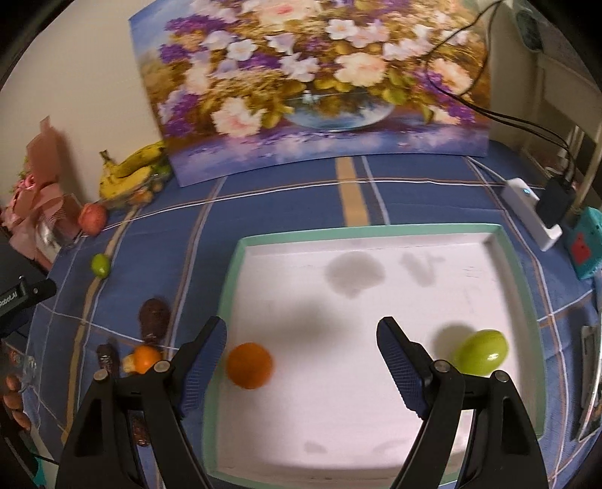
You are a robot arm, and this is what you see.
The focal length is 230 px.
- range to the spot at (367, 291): 21 cm
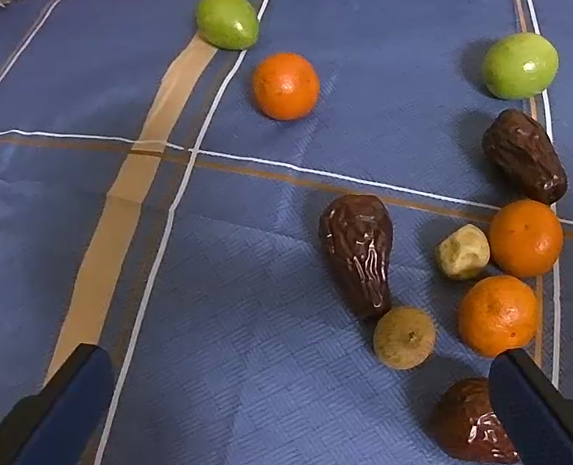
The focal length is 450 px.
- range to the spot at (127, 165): 26 cm
